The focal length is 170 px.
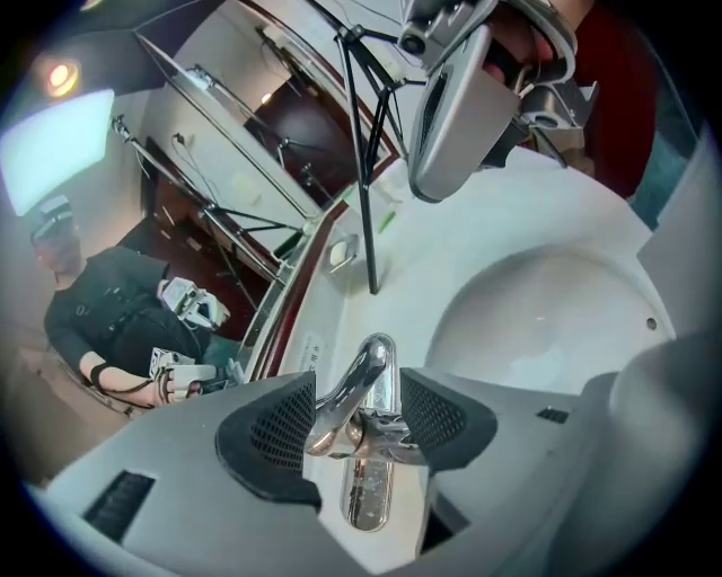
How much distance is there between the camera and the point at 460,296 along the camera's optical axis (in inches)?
8.90

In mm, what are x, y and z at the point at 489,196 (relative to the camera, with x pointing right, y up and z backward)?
(296, 202, -302)

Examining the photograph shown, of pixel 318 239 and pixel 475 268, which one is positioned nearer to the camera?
pixel 475 268

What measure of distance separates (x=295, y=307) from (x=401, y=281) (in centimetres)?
19.6

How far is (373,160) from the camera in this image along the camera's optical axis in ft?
0.80

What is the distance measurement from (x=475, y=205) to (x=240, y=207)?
0.95m

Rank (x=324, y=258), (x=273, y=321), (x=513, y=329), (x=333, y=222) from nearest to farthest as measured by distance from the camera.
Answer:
1. (x=513, y=329)
2. (x=273, y=321)
3. (x=324, y=258)
4. (x=333, y=222)

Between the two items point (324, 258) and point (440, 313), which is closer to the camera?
point (440, 313)

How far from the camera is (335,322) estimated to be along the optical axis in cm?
32.9

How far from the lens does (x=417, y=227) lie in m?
0.39

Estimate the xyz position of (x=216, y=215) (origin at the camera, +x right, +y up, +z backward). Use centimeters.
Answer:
(-46.7, 23.0, -43.8)

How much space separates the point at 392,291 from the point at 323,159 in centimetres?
63.6

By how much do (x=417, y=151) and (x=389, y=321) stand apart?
0.24 m

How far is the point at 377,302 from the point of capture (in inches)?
12.61

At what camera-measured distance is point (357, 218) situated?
46.8 centimetres

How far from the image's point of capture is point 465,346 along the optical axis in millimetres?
184

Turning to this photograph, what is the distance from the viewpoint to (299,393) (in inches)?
3.40
